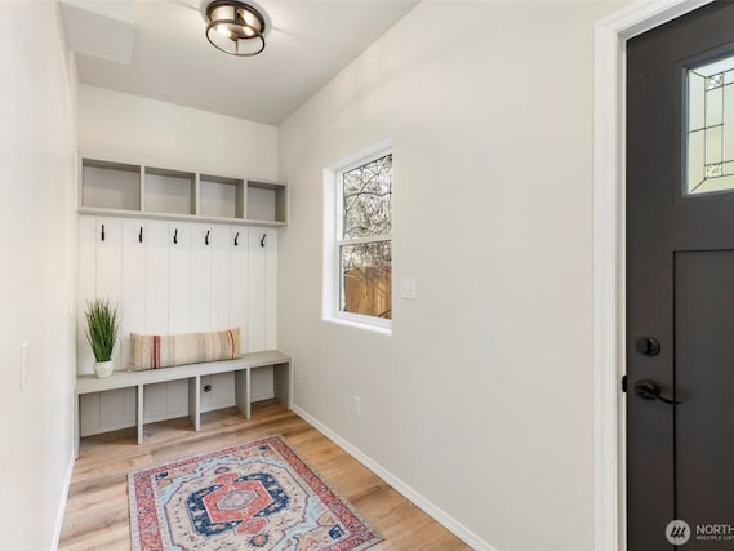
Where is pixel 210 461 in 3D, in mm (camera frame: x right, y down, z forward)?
(-1045, 1245, 2584)

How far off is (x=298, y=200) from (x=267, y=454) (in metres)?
2.05

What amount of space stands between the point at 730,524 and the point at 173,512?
2.35 m

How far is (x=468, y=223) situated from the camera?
71.8 inches

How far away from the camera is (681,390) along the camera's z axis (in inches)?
47.4

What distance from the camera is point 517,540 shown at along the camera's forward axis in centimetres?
162

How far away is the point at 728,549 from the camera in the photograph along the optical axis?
3.71ft

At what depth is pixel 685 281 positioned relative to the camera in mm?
1192

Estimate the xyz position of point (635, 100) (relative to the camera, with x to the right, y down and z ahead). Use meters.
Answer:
(0.90, -0.59, 1.28)

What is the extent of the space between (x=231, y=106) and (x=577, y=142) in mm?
2983

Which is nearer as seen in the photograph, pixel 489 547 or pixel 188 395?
pixel 489 547

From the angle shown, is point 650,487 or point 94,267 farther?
point 94,267

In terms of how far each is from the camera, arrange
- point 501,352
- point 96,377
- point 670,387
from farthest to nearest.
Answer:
point 96,377 > point 501,352 > point 670,387

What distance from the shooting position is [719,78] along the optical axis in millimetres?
1146

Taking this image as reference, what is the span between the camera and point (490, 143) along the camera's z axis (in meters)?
1.72

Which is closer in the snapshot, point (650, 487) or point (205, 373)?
point (650, 487)

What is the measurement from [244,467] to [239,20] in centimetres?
269

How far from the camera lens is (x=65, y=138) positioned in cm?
212

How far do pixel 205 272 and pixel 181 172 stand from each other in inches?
35.2

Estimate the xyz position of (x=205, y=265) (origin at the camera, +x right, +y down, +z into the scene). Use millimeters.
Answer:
(-1470, -95, 3519)

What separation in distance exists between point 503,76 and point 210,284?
2.92m

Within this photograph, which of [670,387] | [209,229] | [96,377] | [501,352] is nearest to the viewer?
[670,387]

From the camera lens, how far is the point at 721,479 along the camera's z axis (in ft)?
3.74
